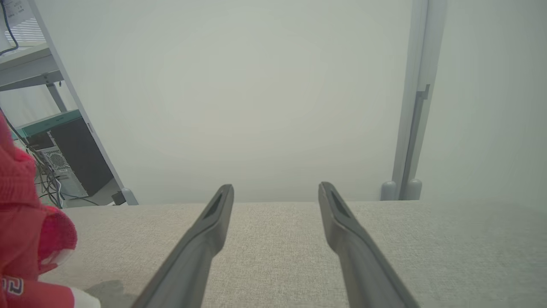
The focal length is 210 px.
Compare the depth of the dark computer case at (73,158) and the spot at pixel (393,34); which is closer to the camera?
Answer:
The spot at pixel (393,34).
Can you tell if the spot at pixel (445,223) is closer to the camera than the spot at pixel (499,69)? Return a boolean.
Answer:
True
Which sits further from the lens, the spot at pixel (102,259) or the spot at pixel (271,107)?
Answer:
The spot at pixel (271,107).
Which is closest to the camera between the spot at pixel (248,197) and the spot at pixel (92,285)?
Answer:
The spot at pixel (92,285).
